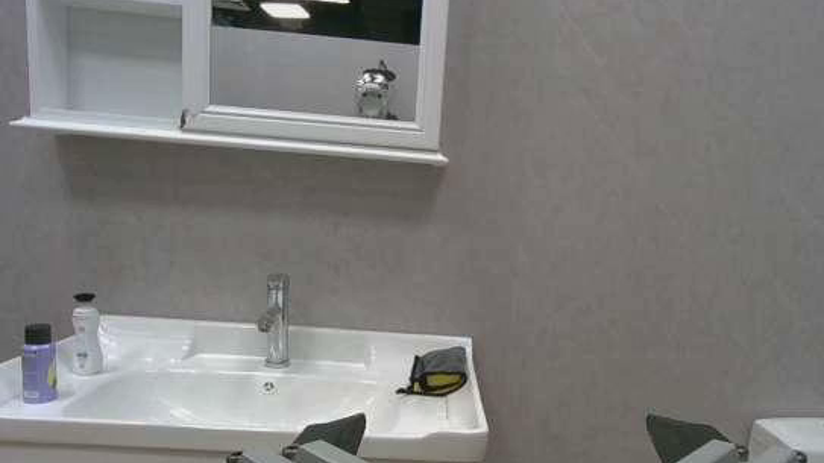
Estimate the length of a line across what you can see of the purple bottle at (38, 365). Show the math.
Physical span: about 12.7 cm
Edges: (37, 323), (40, 402)
Apparent span = sqrt((40 - 37)^2 + (402 - 323)^2) = 79 px
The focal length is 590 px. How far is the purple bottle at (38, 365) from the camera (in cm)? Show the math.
Depth = focal length * physical span / apparent span = 590 * 12.7 / 79 = 94.8 cm
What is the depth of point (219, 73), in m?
1.099
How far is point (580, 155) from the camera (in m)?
1.251
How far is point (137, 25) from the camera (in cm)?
115.0
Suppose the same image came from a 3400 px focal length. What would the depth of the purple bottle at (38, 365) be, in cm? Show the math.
Depth = focal length * physical span / apparent span = 3400 * 12.7 / 79 = 546.6 cm
